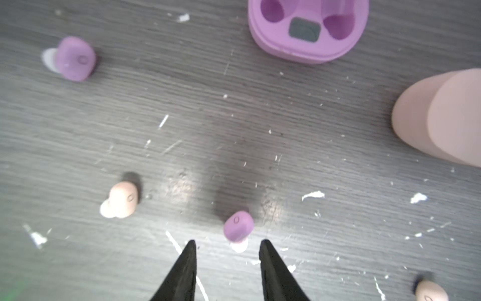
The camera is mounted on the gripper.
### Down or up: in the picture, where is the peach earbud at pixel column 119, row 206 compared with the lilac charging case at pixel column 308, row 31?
down

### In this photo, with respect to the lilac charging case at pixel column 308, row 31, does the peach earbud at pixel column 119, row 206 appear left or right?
left

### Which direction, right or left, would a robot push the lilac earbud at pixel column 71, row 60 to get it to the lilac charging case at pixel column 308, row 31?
right

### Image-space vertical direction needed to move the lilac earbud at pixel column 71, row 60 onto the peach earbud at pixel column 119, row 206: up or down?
down

